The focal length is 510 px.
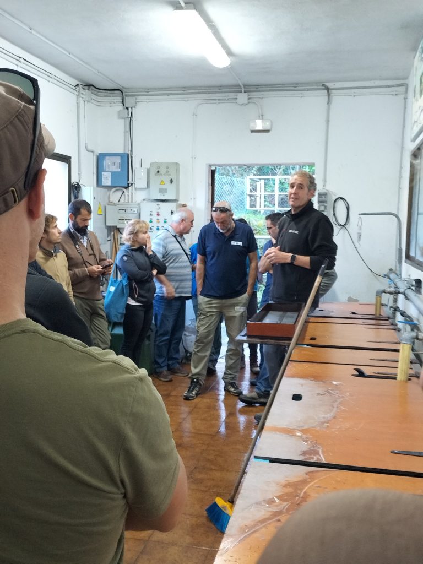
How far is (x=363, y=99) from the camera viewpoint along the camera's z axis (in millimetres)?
5785

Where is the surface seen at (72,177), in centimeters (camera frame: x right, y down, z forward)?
(-162, -123, 601)

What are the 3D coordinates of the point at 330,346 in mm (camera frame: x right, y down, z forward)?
(624, 336, 2691)

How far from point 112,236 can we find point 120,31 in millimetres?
2650

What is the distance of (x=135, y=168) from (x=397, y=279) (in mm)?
3902

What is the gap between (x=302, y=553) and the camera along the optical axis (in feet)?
0.73

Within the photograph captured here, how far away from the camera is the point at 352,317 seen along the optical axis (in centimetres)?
358

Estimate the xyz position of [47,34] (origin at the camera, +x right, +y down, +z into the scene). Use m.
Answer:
(-1.46, -2.19, 4.57)

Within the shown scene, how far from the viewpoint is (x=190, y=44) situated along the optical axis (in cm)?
469

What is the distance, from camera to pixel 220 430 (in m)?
3.55

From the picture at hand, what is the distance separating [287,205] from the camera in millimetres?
7289

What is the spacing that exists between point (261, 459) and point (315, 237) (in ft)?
7.33

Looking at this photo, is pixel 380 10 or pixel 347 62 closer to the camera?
pixel 380 10

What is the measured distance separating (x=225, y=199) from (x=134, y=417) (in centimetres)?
642

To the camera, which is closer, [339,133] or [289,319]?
[289,319]

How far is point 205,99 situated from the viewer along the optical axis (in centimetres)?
619

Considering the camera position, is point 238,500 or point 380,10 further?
point 380,10

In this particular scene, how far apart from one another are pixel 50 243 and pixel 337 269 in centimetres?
363

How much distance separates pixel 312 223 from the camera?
11.3 feet

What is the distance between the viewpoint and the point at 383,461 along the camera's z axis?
4.47ft

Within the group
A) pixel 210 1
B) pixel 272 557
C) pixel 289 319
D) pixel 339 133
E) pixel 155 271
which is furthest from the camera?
pixel 339 133

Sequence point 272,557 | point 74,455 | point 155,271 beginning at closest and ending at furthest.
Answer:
point 272,557 < point 74,455 < point 155,271

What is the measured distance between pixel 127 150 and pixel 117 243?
116 cm
